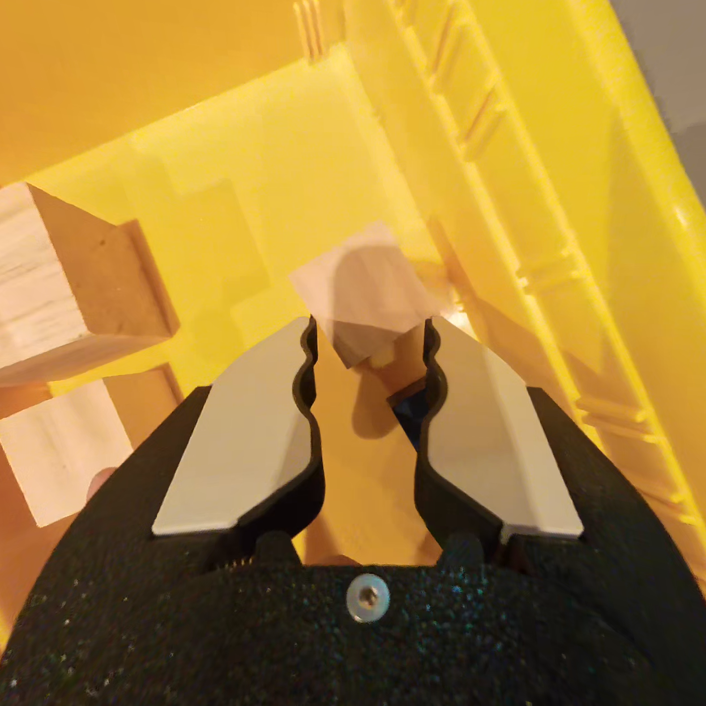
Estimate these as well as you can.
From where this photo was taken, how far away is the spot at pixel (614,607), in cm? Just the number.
5.0
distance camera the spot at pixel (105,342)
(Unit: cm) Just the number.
13.0
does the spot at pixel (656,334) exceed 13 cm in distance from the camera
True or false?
False
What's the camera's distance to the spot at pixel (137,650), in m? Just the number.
0.046
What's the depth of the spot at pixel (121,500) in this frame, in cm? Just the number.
6.8
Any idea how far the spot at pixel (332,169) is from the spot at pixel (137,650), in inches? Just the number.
6.6
